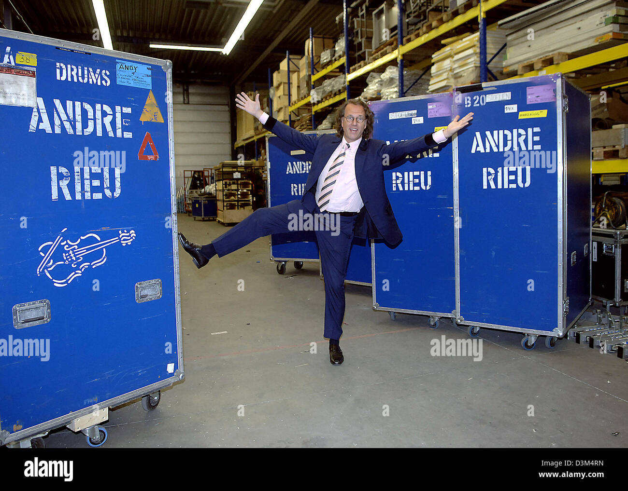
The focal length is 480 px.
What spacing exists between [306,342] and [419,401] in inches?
58.6

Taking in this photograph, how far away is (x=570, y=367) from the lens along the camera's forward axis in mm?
3664

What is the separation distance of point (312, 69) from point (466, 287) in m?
8.68

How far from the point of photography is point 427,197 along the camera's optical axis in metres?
4.64

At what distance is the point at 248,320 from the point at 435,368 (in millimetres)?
2241

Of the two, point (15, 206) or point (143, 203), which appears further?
point (143, 203)

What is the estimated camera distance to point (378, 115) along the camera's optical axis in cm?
482

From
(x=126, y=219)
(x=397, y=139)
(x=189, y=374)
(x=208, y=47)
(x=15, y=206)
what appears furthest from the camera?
(x=208, y=47)

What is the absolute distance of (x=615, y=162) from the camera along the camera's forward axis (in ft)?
16.6

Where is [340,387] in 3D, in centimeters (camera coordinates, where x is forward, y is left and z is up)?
(341, -19, -101)

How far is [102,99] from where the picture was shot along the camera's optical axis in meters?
2.54

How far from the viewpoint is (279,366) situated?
381 cm

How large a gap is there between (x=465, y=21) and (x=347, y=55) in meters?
3.72

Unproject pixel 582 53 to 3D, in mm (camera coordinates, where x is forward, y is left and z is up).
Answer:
(4984, -2806, 2010)

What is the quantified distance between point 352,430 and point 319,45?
34.8 feet

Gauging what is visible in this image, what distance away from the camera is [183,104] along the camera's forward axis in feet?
78.1

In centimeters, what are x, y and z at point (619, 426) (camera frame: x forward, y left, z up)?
(276, -176, -104)

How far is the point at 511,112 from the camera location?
400cm

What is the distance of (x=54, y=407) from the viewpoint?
2459 mm

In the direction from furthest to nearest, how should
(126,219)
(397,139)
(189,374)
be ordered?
(397,139)
(189,374)
(126,219)

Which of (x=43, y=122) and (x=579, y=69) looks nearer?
(x=43, y=122)

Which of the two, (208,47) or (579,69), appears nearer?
(579,69)

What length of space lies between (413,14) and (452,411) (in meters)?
6.57
